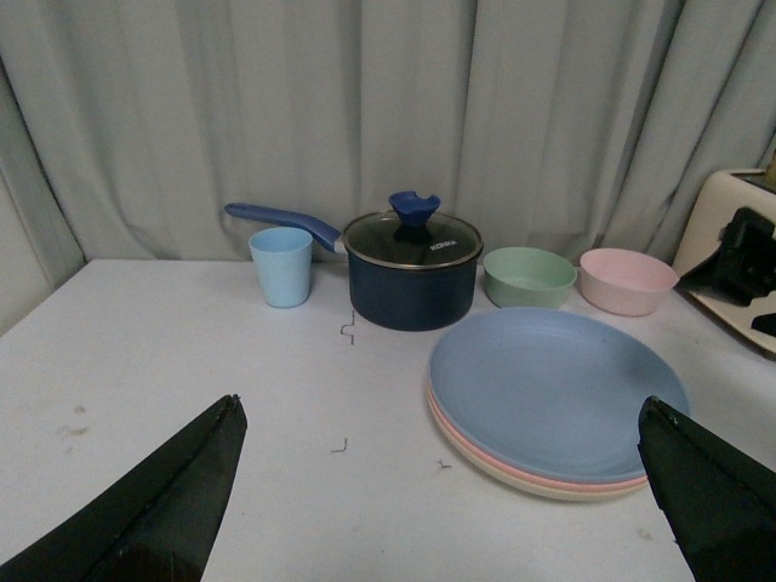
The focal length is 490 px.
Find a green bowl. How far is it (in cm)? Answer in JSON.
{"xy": [530, 274], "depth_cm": 67.3}
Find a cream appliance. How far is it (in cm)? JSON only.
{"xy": [728, 232], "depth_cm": 38.1}
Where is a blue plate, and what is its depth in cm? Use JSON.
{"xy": [552, 388], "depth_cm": 47.4}
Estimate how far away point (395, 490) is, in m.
0.385
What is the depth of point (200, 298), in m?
0.621
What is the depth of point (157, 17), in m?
0.512
